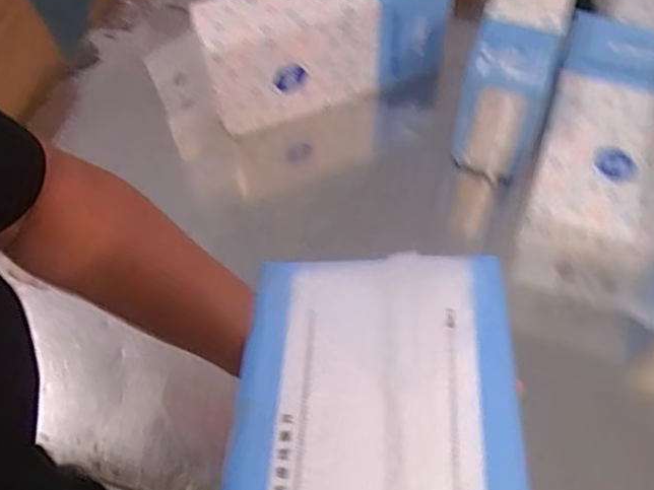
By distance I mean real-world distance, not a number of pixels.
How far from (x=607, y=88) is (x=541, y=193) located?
0.18 metres

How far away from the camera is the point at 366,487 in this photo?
0.589ft

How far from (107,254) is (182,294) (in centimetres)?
5.9

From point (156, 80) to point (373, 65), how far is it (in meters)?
0.28

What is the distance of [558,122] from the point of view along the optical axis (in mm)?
743

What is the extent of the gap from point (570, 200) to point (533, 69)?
0.485ft

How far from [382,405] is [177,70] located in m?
0.65

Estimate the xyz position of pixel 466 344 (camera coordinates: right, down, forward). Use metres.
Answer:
(0.045, 0.032, 0.206)

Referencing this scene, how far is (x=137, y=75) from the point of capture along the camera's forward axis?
923 mm

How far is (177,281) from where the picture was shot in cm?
43.1

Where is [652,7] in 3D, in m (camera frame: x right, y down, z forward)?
(0.424, -0.309, 0.809)

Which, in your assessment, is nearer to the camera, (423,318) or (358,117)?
(423,318)

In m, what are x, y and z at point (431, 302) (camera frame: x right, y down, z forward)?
(0.035, 0.019, 0.214)

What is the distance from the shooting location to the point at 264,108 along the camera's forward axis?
2.644 ft

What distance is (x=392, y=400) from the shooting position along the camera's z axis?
0.20 meters

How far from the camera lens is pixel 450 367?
202mm

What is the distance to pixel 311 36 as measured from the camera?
745mm

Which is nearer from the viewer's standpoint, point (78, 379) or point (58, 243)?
point (58, 243)

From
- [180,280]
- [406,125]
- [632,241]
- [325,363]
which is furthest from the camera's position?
[406,125]

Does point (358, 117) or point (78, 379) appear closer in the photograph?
point (78, 379)

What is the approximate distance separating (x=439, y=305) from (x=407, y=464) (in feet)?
0.18

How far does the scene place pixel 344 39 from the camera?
77.2 centimetres

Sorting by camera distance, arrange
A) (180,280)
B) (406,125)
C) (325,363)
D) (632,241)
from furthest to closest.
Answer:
(406,125) → (632,241) → (180,280) → (325,363)
